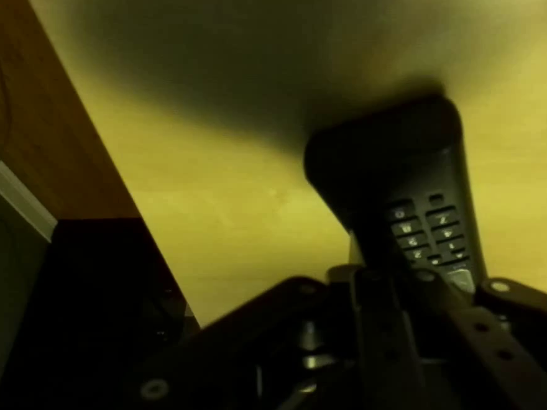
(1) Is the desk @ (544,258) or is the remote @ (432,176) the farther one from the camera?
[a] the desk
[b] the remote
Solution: [a]
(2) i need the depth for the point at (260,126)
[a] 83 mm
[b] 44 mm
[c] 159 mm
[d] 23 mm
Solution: [c]
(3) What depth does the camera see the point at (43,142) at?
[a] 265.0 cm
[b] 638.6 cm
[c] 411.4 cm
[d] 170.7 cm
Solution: [d]
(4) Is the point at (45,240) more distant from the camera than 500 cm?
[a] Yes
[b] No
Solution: [b]
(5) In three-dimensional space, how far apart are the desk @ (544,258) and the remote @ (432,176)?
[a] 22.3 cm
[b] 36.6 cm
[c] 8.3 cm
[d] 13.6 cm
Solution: [d]
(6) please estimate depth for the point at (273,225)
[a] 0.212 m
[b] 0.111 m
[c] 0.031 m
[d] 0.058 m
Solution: [a]
